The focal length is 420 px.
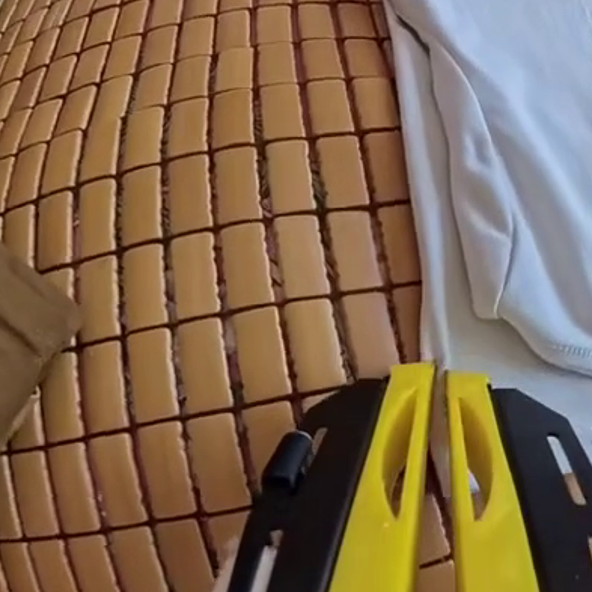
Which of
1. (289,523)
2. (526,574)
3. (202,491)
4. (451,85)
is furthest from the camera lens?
(451,85)

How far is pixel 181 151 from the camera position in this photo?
0.219 meters

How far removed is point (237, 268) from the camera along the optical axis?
19.7cm

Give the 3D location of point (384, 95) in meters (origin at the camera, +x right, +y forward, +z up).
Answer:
(0.042, 0.221, 0.111)

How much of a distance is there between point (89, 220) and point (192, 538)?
0.516 ft

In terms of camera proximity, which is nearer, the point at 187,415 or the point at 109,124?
the point at 187,415

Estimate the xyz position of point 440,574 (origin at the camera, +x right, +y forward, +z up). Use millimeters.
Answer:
(54, 145, -117)

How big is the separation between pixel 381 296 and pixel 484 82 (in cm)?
13.9

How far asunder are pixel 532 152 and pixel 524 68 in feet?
0.248

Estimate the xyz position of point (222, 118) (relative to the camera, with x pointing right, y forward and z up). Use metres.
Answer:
(-0.043, 0.223, 0.093)

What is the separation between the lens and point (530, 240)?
0.180 metres

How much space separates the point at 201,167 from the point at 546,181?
0.172 meters

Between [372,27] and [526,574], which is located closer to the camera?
[526,574]

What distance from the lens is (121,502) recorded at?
0.173 m

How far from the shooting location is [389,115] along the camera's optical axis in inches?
8.51

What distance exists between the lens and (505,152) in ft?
0.640

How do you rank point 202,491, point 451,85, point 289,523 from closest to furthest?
point 289,523
point 202,491
point 451,85

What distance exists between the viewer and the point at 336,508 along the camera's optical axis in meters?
0.075

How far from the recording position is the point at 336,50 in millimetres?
238

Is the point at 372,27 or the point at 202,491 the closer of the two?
the point at 202,491

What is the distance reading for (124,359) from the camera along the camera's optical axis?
0.193 metres

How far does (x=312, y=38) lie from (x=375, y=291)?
0.169 metres
